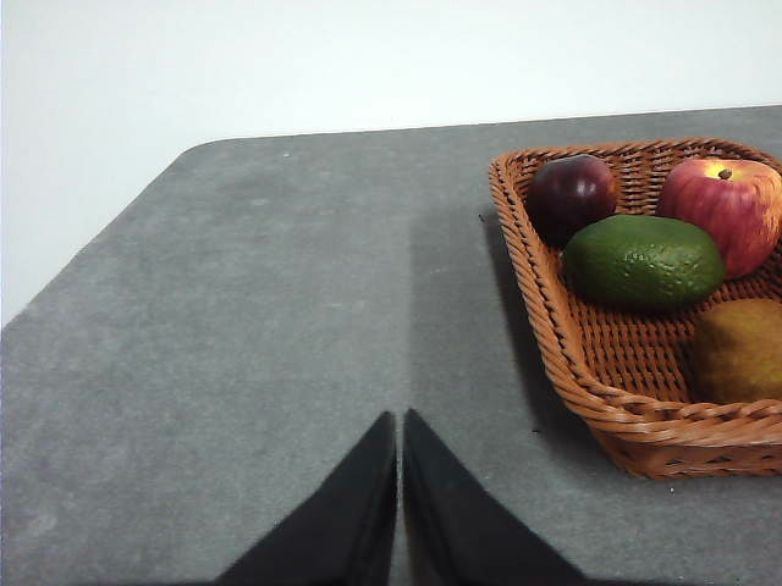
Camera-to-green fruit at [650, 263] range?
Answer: about 298 millimeters
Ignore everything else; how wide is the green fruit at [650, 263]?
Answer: about 54 millimeters
